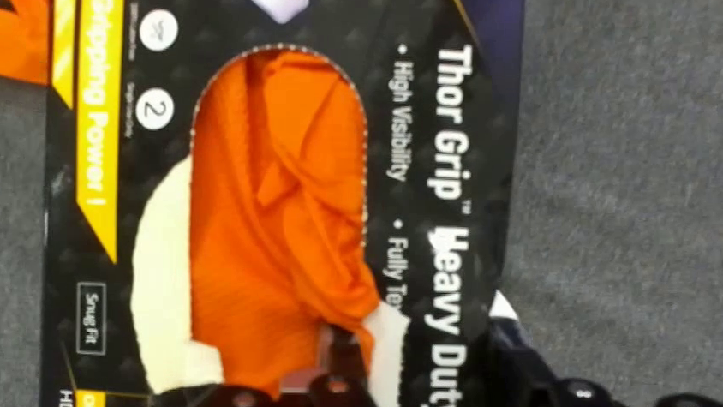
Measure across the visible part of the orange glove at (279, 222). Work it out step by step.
True size ≈ 4.3 cm
Opposite edges: (190, 224), (363, 221)
Size in the image = √((363 - 190)² + (224 - 221)²) = 173 px
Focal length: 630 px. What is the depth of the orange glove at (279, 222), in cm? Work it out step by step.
Depth = focal length × true size / size in the image = 630 × 4.3 / 173 = 15.7 cm
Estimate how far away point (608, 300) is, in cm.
31.3
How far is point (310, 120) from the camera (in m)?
0.15
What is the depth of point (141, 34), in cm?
15.5
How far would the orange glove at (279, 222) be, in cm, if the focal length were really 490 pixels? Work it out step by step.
Depth = focal length × true size / size in the image = 490 × 4.3 / 173 = 12.2 cm
